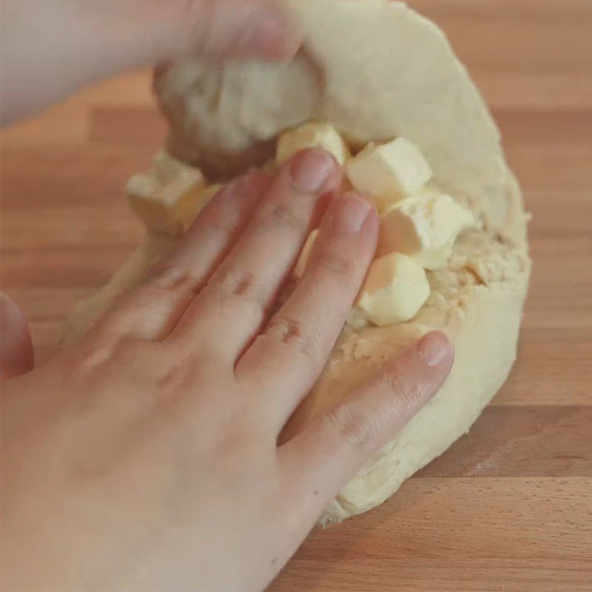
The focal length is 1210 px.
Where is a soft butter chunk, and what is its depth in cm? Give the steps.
Pixel: (424, 228)
Opposite edges: (378, 240), (473, 215)
Size in the image = sqrt((473 - 378)**2 + (240 - 215)**2) = 98 px
Actual size ~ 2.6 cm
Distance from the camera = focal length * actual size / size in the image = 1210 * 2.6 / 98 = 32.1 cm
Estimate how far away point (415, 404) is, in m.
0.306
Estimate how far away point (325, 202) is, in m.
0.333
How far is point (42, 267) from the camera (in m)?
0.393
